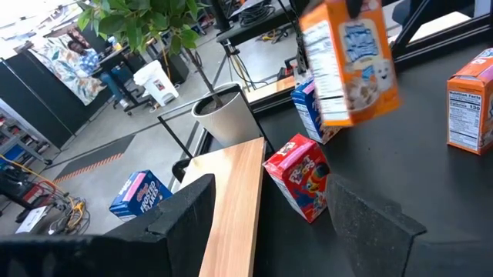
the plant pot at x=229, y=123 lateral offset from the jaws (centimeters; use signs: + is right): -5.3
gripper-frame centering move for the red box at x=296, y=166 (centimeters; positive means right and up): (5.4, -9.3)
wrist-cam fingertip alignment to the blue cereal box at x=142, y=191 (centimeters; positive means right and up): (-17.6, -15.2)
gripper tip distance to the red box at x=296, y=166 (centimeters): 23.6
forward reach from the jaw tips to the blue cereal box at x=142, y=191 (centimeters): 24.1
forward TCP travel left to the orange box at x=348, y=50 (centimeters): 15.9
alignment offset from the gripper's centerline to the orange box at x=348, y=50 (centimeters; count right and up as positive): (8.6, 5.6)
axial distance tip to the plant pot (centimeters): 42.8
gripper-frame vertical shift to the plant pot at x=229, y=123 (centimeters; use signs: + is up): -9.5
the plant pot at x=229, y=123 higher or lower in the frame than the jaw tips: higher
